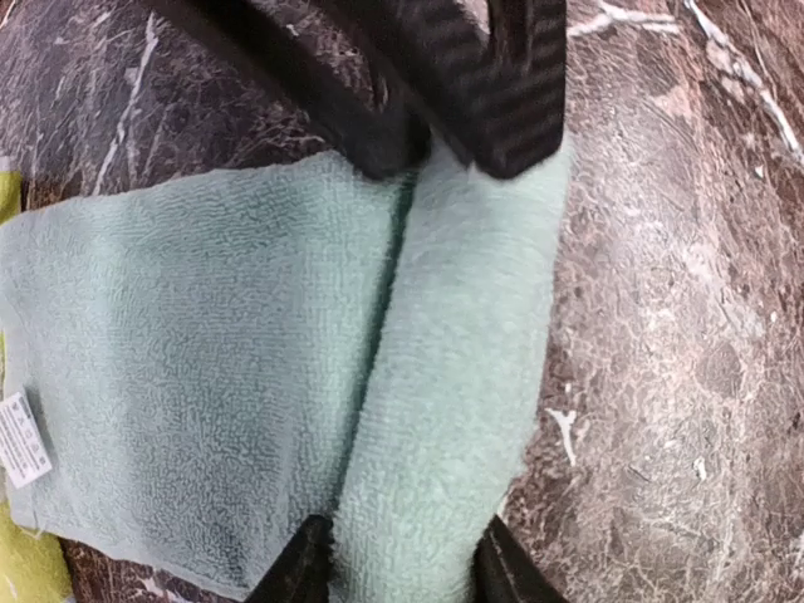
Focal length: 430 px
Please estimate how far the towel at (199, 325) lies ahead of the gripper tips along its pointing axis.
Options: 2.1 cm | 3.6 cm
3.6 cm

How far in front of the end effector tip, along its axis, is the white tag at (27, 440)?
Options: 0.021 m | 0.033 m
0.021 m

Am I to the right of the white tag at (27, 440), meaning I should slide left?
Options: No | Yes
Yes

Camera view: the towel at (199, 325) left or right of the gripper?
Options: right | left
left

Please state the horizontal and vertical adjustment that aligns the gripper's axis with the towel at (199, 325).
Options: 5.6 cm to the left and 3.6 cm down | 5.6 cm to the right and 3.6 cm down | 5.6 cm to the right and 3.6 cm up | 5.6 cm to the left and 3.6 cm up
5.6 cm to the left and 3.6 cm up

